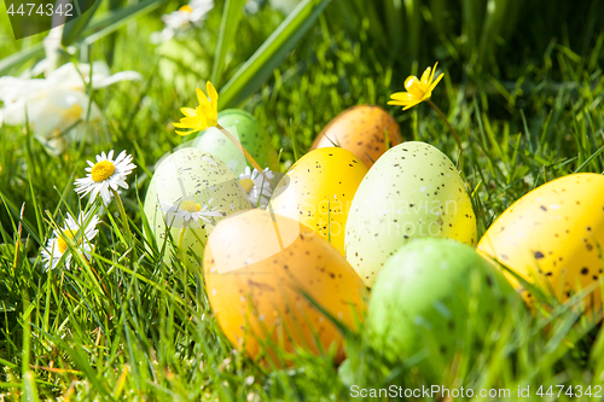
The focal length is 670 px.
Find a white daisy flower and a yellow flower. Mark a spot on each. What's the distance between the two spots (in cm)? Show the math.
White daisy flower: pixel (190, 210), depth ≈ 24.3 cm
Yellow flower: pixel (416, 89), depth ≈ 24.5 cm
Difference across the image ≈ 9.3 cm
Depth difference = 24.5 - 24.3 = 0.2 cm
Distance = √(difference across the image² + depth difference²) = √(9.3² + 0.2²) = 9.3 cm
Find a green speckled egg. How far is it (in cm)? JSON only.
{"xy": [436, 303], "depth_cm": 18.6}
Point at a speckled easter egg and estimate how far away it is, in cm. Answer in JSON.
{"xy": [279, 285], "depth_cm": 20.3}
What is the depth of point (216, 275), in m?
0.211
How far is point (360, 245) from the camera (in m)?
0.225
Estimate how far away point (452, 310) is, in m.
0.187
